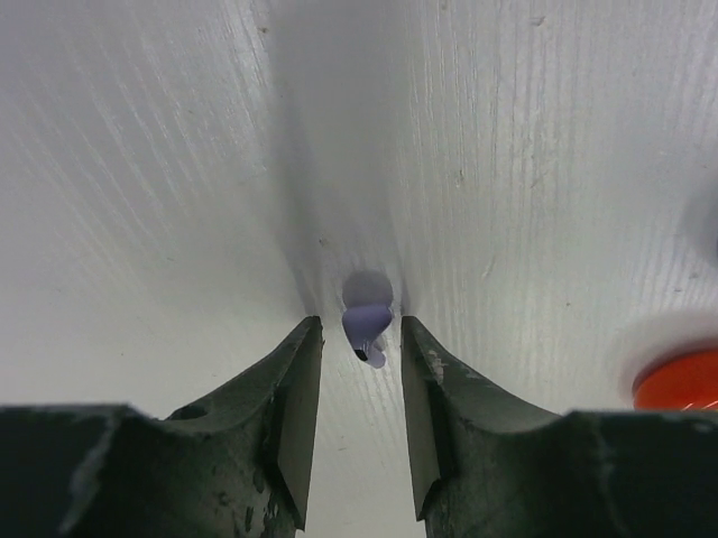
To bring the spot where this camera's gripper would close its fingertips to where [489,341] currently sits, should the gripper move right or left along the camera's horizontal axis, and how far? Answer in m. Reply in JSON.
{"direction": "right", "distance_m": 0.047}

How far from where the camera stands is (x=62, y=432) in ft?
0.110

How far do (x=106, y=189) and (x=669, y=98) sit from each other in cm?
14.5

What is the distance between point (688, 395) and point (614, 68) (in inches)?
4.61

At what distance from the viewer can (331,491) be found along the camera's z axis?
0.785ft

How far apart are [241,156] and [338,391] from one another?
105 millimetres

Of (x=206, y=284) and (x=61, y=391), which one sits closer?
(x=206, y=284)

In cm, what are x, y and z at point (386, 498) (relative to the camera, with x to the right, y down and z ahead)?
(1.2, 12.9, 24.3)

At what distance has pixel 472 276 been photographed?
13.7cm

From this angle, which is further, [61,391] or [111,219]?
[61,391]

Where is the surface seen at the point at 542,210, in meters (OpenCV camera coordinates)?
(0.049, -0.016, 0.121)

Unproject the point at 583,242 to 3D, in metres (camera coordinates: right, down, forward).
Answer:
(0.064, -0.007, 0.128)

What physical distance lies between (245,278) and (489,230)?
0.252 feet

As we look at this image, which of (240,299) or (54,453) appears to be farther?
(240,299)

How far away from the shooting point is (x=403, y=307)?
14.6 centimetres

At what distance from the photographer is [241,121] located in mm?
107

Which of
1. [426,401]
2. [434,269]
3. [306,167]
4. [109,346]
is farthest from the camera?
[109,346]

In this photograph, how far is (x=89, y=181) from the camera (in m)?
0.119

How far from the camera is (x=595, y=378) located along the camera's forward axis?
0.554 ft

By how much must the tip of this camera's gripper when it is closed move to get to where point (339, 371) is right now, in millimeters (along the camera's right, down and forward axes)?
(-8, 21, 21)

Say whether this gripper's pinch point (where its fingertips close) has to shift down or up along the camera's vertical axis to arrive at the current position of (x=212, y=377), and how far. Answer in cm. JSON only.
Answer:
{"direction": "down", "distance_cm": 2.4}

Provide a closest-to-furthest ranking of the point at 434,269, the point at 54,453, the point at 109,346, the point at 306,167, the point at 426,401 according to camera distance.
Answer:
the point at 54,453 < the point at 426,401 < the point at 306,167 < the point at 434,269 < the point at 109,346

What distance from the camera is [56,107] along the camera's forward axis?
10.6cm

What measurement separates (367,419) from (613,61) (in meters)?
0.157

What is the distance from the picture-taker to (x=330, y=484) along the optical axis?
23.4cm

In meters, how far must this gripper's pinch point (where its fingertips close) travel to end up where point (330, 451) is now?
0.093

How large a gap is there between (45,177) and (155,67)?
48 mm
